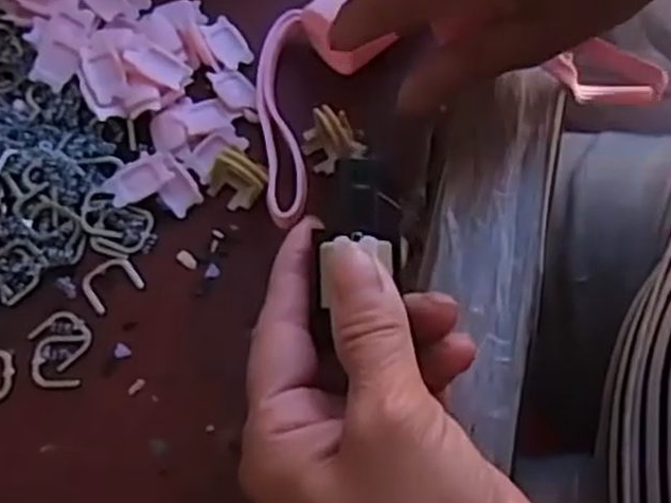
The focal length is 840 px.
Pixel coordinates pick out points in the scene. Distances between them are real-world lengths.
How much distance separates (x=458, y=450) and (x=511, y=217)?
0.420ft

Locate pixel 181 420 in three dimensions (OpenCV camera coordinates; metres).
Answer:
(-0.053, 0.059, 0.302)

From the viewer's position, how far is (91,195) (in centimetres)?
32.5

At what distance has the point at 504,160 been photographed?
31.9 centimetres

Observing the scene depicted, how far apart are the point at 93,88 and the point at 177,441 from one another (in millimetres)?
137

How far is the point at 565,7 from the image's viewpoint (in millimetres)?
269

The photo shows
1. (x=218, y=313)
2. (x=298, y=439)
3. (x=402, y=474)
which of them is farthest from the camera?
(x=218, y=313)

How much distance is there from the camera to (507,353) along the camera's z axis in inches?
11.50

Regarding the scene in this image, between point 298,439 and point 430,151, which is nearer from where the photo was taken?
point 298,439

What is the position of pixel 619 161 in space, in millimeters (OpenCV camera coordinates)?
(152, -48, 436)

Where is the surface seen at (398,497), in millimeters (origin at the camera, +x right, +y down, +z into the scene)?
(15, 56, 195)

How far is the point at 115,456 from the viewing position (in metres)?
0.298

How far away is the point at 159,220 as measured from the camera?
32.5 cm

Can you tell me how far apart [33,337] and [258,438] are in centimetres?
12.6

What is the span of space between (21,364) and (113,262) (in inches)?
1.86

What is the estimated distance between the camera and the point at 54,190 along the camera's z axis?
1.058ft

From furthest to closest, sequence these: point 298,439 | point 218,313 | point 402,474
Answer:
1. point 218,313
2. point 298,439
3. point 402,474

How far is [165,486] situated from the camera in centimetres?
29.4

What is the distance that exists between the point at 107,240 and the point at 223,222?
0.042m

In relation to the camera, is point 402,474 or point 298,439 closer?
point 402,474

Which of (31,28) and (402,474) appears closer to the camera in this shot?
(402,474)

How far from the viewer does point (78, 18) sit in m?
0.340
